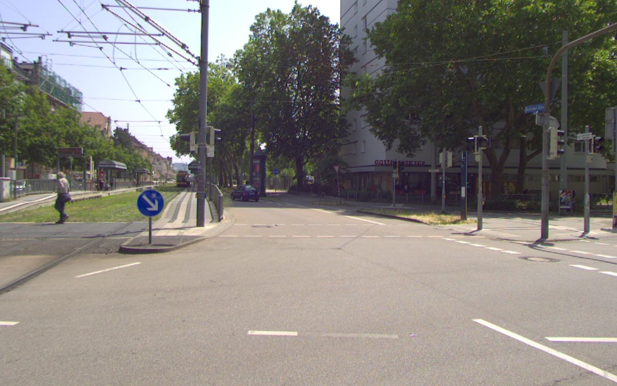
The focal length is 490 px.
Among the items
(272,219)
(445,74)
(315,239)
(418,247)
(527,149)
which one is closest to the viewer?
(418,247)

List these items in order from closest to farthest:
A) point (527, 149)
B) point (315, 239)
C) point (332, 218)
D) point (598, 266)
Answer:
1. point (598, 266)
2. point (315, 239)
3. point (332, 218)
4. point (527, 149)

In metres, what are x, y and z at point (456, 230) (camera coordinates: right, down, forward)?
(4.90, 1.19, 16.66)

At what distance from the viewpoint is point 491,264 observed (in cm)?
917

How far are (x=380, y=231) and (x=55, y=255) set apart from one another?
9.55 metres

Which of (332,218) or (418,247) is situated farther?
(332,218)

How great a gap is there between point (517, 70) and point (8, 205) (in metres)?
30.9

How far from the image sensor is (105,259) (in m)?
9.01

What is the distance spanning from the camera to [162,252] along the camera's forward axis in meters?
10.1

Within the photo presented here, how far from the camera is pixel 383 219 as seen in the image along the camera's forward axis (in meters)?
21.3

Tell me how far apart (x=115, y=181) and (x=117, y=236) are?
1971 inches

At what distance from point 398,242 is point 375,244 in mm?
820

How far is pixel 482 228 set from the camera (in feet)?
57.7

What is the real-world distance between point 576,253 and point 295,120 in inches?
1981

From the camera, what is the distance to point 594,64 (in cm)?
3028

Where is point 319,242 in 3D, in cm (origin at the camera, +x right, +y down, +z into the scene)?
(26, 118, 1234)

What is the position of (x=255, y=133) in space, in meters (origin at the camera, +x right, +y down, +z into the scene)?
(-7.28, -7.83, 66.70)

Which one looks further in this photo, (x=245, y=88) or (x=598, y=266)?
(x=245, y=88)

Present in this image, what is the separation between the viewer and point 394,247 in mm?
11524

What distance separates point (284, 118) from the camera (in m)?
55.2

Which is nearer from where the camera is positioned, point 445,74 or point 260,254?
point 260,254

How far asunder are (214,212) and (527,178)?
4230 centimetres

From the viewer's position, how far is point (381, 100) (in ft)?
112
